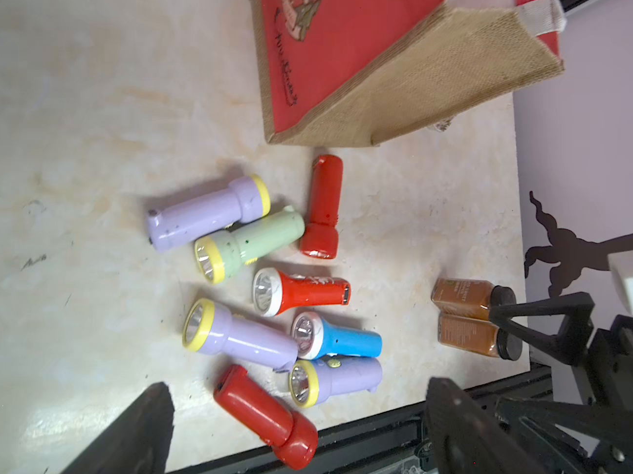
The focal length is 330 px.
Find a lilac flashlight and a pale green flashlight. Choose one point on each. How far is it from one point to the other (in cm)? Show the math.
Lilac flashlight: pixel (206, 214), depth: about 31.9 cm
Pale green flashlight: pixel (226, 250), depth: about 31.6 cm
Difference in the image plane: about 3.9 cm
Depth difference = 31.9 - 31.6 = 0.3 cm
Total distance = sqrt(difference in the image plane^2 + depth difference^2) = sqrt(3.9^2 + 0.3^2) = 3.9 cm
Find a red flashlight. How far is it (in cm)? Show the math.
Position in the image: (284, 429)
Edge pixels: (220, 380), (313, 455)
Apparent size = sqrt((313 - 220)^2 + (455 - 380)^2) = 119 px
Real size: about 12.5 cm
Depth = focal length * real size / apparent size = 330 * 12.5 / 119 = 34.7 cm
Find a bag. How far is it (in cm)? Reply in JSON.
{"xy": [392, 41], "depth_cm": 24.3}
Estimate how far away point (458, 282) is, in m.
0.511
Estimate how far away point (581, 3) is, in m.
0.728
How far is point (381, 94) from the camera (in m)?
0.384
